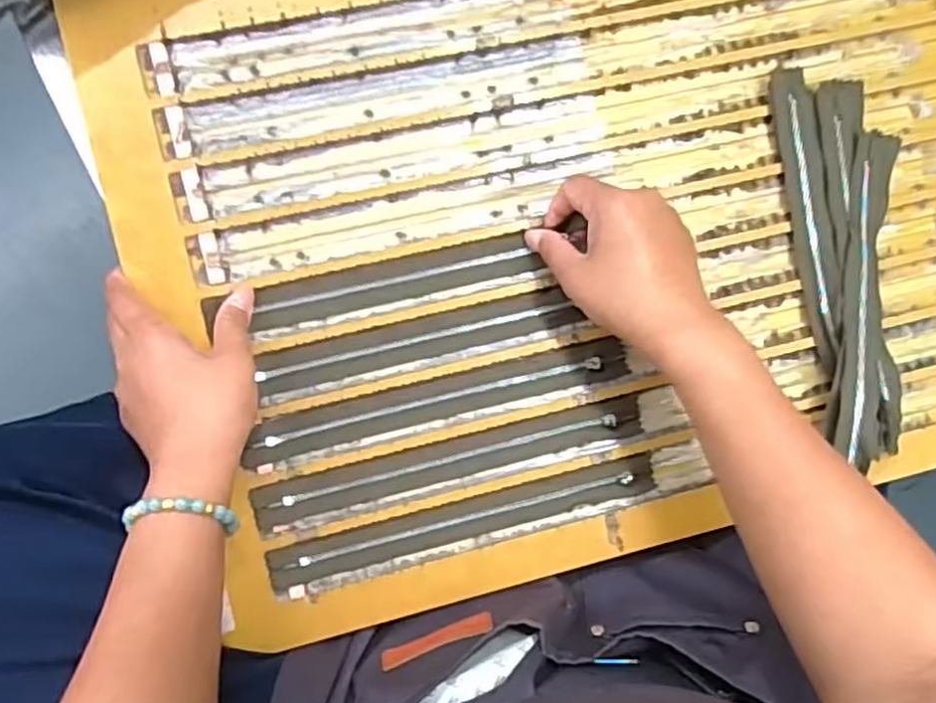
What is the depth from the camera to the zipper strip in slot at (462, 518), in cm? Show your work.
Edge pixels: (269, 579), (655, 474)
True size parallel to the image plane ~ 26.2 cm
Size in pixels = sqrt((655 - 269)**2 + (579 - 474)**2) = 400 px
Focal length ~ 700 px
Depth = focal length * true size / size in pixels = 700 * 26.2 / 400 = 45.9 cm
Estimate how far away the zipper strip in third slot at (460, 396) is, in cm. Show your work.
Edge pixels: (247, 450), (627, 356)
True size parallel to the image plane ~ 25.6 cm
Size in pixels = sqrt((627 - 247)**2 + (450 - 356)**2) = 391 px
Depth = focal length * true size / size in pixels = 700 * 25.6 / 391 = 45.8 cm
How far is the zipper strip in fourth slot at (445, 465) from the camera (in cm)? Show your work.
Edge pixels: (254, 514), (638, 417)
True size parallel to the image plane ~ 25.9 cm
Size in pixels = sqrt((638 - 254)**2 + (514 - 417)**2) = 396 px
Depth = focal length * true size / size in pixels = 700 * 25.9 / 396 = 45.8 cm
